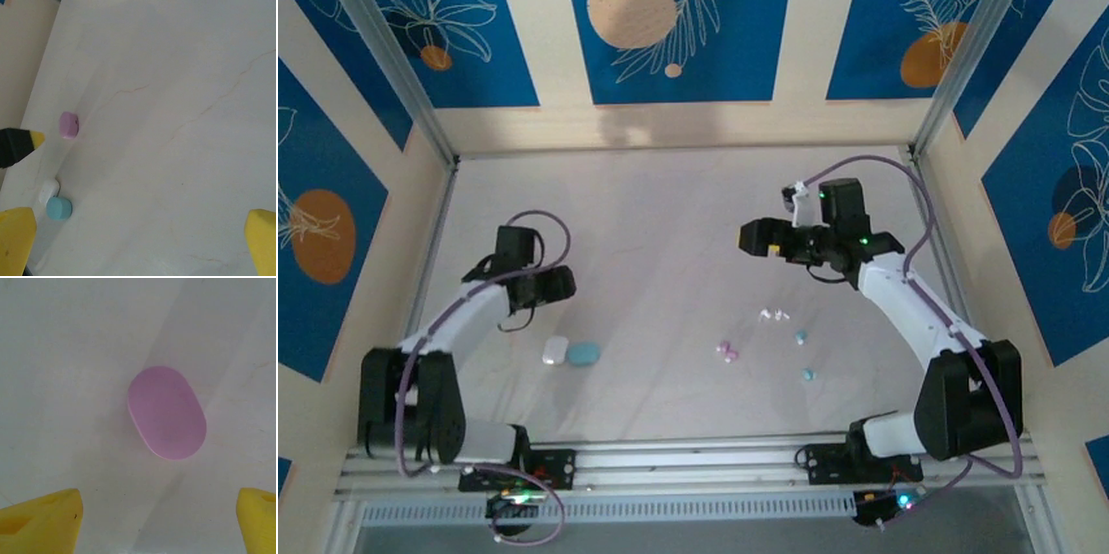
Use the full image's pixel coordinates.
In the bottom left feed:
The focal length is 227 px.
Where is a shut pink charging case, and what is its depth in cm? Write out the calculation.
Pixel: (167, 412)
Edge pixels: (144, 369), (188, 456)
Size in pixels = sqrt((188 - 144)**2 + (456 - 369)**2) = 97 px
Physical size ~ 5.9 cm
Depth = focal length * physical size / size in pixels = 227 * 5.9 / 97 = 13.8 cm
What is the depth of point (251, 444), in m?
0.170
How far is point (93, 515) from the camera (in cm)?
15.1
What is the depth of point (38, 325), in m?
0.150
